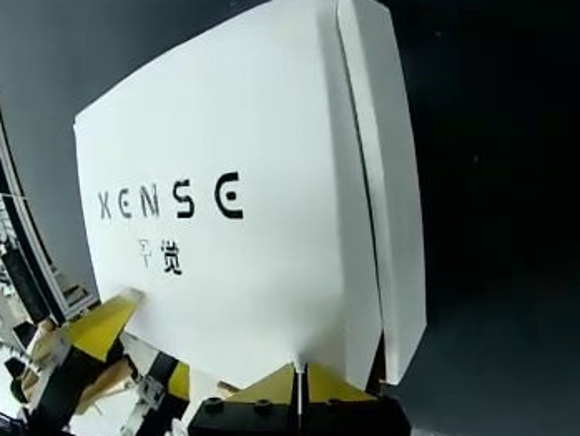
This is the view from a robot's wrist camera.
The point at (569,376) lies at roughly 109 mm from the camera.
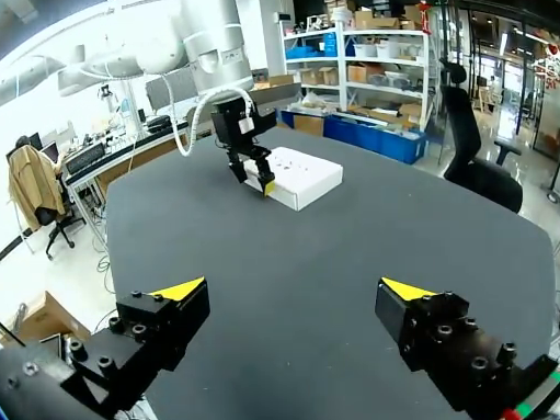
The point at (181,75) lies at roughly 2645 mm from the camera.
